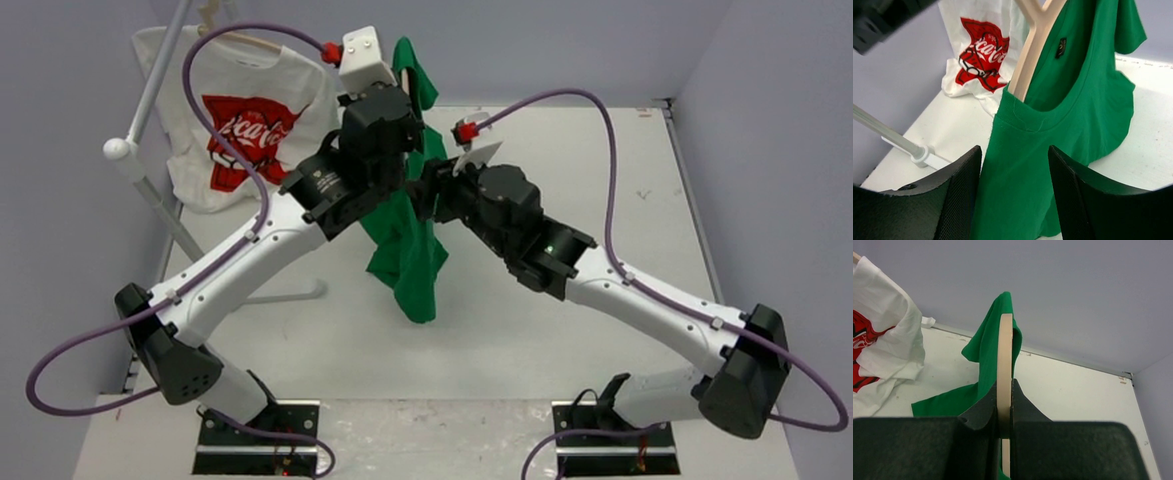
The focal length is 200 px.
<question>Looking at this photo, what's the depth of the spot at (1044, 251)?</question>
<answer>around 44.9cm</answer>
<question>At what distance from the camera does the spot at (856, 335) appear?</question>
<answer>around 44.6cm</answer>
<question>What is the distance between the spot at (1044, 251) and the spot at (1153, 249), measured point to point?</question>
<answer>around 24.1cm</answer>
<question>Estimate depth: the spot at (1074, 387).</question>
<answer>around 68.7cm</answer>
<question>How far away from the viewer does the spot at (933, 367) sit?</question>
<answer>around 55.8cm</answer>
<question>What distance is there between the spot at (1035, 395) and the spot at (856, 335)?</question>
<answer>around 49.5cm</answer>
